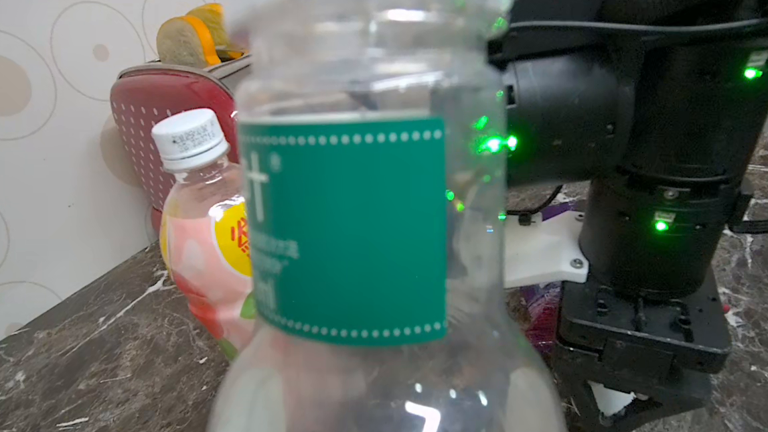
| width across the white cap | 2.9 cm |
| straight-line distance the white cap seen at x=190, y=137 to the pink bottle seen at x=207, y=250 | 4.9 cm |
